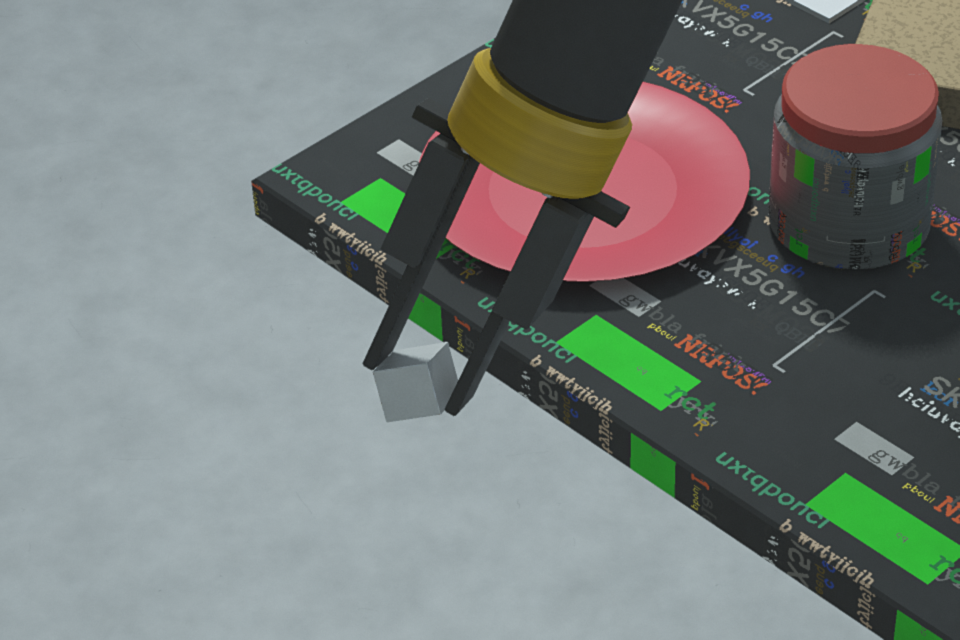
Estimate the real-world distance between the jar at [854, 157] and the block at [416, 382]. Answer in m. Round it.

0.4 m.

Pixel [400, 424] farther than the jar at [854, 157] by (m)? Round it.

1.1 m.

Camera-to-block at [416, 382] range (m)? Round it.

1.0 m.

